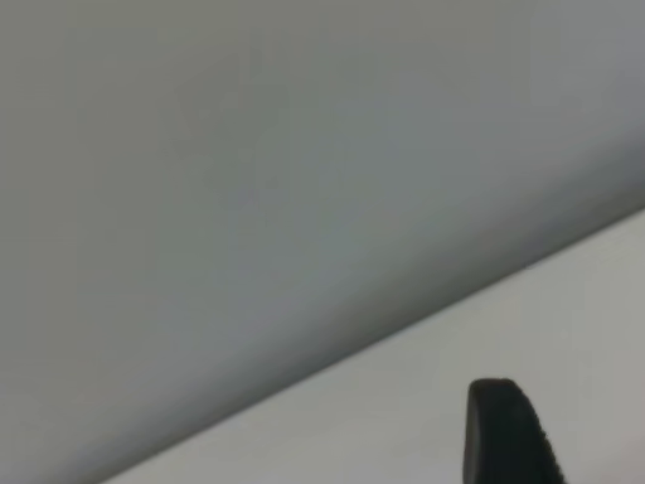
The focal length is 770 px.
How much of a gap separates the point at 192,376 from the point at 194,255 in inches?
4.85

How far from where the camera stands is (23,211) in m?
0.47

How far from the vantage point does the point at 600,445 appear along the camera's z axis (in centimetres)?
46.3

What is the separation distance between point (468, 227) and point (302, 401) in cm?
18.0

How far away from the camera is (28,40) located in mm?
405

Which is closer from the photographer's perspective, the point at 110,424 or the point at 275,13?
the point at 275,13

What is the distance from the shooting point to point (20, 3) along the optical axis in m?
0.39

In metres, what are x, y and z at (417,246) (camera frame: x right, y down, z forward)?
(0.072, 0.003, 0.582)

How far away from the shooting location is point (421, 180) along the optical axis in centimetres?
54.1

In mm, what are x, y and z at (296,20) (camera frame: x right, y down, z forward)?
(-14, -124, 437)

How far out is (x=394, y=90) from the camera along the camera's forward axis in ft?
1.59

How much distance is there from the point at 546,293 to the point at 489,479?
477mm

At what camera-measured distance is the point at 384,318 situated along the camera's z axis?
24.55 inches

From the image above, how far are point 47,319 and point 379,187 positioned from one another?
0.806 feet

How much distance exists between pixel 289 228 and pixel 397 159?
8.8 centimetres

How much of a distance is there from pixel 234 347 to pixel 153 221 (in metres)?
0.14

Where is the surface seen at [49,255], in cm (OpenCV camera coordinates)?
(-17.5, 0.9, 49.8)

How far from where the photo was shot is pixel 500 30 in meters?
0.48

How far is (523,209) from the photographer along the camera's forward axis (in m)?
0.59
